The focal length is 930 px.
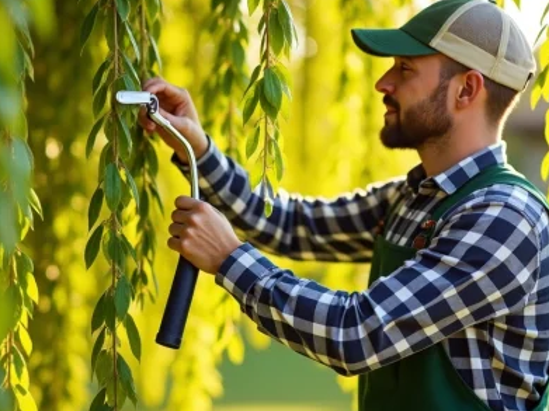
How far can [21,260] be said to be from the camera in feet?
5.44

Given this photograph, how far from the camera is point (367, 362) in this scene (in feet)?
5.57

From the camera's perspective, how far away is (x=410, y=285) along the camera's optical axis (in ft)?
5.62

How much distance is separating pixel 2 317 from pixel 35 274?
1.85m

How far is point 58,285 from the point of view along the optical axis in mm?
2811

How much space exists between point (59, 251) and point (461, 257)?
58.3 inches

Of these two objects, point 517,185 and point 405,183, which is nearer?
point 517,185

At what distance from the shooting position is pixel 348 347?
1.69 metres

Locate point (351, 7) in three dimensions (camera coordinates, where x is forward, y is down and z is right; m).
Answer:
(2.77, -0.59, 0.23)

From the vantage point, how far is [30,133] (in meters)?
2.79

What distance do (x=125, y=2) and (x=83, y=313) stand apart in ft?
5.26

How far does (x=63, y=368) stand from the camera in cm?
290

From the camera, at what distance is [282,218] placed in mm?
2384

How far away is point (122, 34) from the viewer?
175 cm

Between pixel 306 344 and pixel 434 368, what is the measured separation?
10.5 inches

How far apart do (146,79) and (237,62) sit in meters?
0.34

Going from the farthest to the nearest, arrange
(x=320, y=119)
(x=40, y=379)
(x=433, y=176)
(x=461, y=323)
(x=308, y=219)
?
(x=320, y=119), (x=40, y=379), (x=308, y=219), (x=433, y=176), (x=461, y=323)

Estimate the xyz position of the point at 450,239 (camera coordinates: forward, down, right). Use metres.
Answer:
(1.75, 0.06, 0.33)

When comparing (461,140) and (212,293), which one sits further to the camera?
(212,293)

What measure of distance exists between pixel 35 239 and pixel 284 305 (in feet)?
4.41

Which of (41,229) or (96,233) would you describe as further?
(41,229)

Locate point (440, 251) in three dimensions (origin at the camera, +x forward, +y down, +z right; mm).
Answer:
(1746, 86, 309)

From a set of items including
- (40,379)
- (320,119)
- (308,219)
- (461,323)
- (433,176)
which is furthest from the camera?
(320,119)
